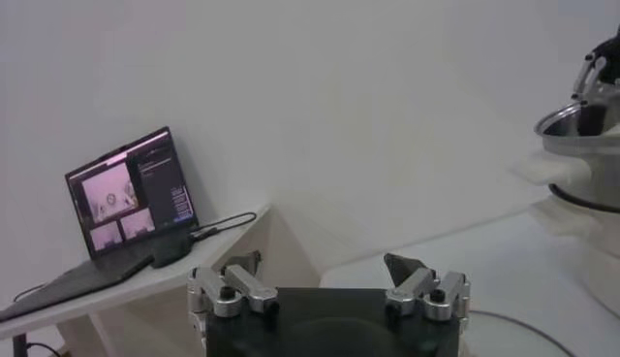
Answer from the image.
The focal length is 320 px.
Of the two, point 438,215 and point 21,289, the farther is point 21,289.
The z-distance from the camera to point 428,177 is 68.1 centimetres.
Point 44,268 is at a depth of 99.7 centimetres.
In camera coordinates, point 286,251 has a depth of 79.8 centimetres.
The distance between the lens and point 176,264 is 52.2 centimetres.
The camera is separated from point 316,114 by 71.3 centimetres.
